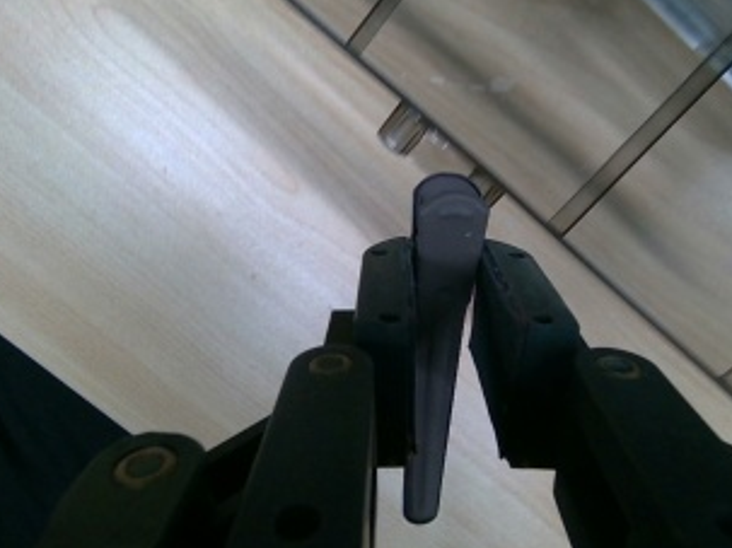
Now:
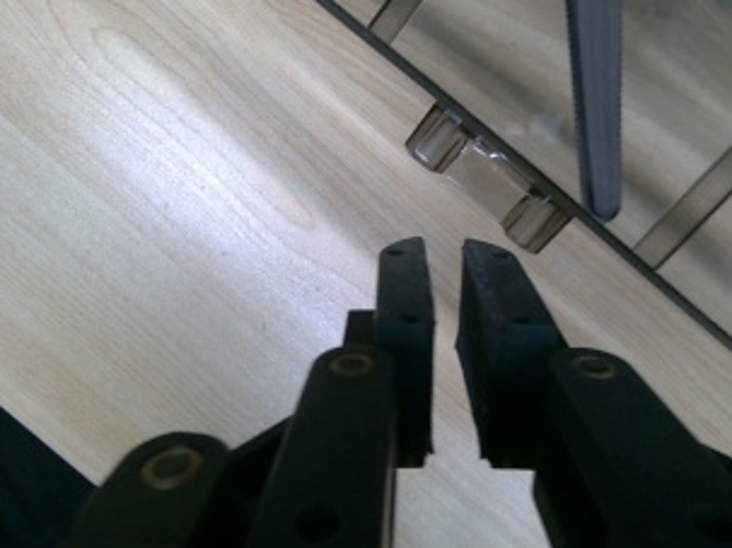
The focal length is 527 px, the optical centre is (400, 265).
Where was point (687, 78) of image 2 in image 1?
[616, 68]
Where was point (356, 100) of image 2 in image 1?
[334, 79]
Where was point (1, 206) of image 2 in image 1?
[11, 168]
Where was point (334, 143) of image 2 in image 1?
[315, 117]
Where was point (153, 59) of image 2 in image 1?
[150, 36]
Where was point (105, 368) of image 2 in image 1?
[112, 313]
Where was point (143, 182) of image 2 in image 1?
[144, 148]
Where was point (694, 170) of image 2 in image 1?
[613, 143]
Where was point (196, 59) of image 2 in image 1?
[190, 38]
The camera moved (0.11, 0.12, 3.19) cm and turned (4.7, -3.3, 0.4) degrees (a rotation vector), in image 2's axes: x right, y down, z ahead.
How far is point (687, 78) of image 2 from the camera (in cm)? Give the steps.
Match in image 1: (616, 68)
Lens distortion: small
Corrected for the turn = (616, 68) rotated by (-4.7, 3.3, -0.4) degrees = (645, 110)
Shift in x = 645 - 687 = -42 px
Pixels from centre = 645 - 400 = 245 px
Depth = (focal length * move right - pixels from centre * move ahead) / shift = (527 * 0.11 - 245 * 3.19) / (-42) = (57.97 - 781.55) / (-42) = -723.58 / (-42) = 17.2 cm
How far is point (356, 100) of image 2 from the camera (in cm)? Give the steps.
Match in image 1: (334, 79)
Lens distortion: small
Corrected for the turn = (334, 79) rotated by (-4.7, 3.3, -0.4) degrees = (365, 128)
Shift in y = 128 - 100 = 28 px
Pixels from centre = 128 - 265 = -137 px
Depth = (focal length * move down - pixels from centre * move ahead) / shift = (527 * 0.12 - (-137) * 3.19) / 28 = (63.24 - (-437.03)) / 28 = 500.27 / 28 = 17.9 cm
